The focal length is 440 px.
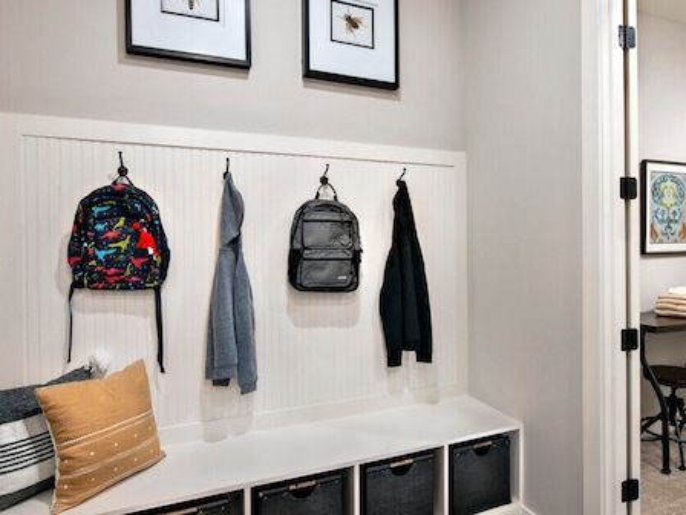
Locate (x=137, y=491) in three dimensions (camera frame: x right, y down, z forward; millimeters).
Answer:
(-756, 866, 1703)

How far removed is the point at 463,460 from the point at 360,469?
50cm

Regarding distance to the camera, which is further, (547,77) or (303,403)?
(303,403)

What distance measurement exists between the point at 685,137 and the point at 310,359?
10.5ft

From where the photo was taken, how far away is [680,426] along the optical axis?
2.77 meters

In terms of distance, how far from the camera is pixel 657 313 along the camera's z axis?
2852 millimetres

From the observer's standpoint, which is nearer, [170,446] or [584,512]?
[584,512]

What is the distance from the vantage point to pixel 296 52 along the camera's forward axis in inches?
91.5

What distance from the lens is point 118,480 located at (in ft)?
5.75

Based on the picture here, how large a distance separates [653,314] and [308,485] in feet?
8.39

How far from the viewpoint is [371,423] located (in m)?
2.27

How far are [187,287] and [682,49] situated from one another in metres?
3.81

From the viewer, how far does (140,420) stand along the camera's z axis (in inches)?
73.2

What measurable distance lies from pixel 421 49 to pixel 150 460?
2489mm

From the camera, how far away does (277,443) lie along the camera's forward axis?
6.84 ft

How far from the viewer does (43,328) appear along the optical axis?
79.1 inches

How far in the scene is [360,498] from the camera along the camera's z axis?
1.91 metres

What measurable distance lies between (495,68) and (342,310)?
61.2 inches

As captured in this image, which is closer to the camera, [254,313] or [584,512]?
[584,512]

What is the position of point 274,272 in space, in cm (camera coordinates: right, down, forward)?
(-34, 7, 229)

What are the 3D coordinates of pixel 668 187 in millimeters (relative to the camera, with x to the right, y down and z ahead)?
(2390, -511, 3040)
